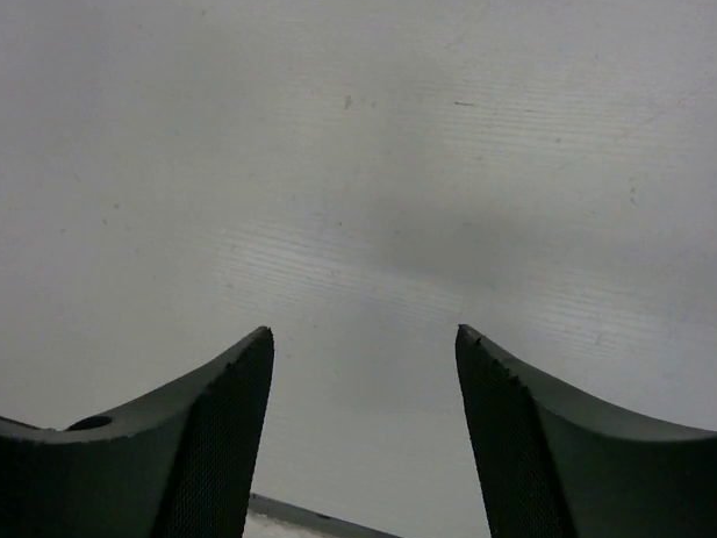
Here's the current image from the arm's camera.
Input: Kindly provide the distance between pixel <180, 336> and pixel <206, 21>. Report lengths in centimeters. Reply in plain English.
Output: Between pixel <180, 336> and pixel <206, 21>, the distance is 19.7 cm.
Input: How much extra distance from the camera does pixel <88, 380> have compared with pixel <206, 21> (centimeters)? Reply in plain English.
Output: From the camera, pixel <88, 380> is more distant than pixel <206, 21> by 7.5 cm.
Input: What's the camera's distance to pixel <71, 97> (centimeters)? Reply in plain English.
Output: Pixel <71, 97> is at a depth of 29.8 cm.
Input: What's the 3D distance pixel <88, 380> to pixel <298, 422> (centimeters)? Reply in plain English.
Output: The straight-line distance between pixel <88, 380> and pixel <298, 422> is 16.6 cm.
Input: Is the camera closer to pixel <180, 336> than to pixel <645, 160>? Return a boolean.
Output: False
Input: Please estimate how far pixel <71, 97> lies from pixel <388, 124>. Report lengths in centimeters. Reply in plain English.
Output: A string stretched from pixel <71, 97> to pixel <388, 124> would measure 21.0 cm.
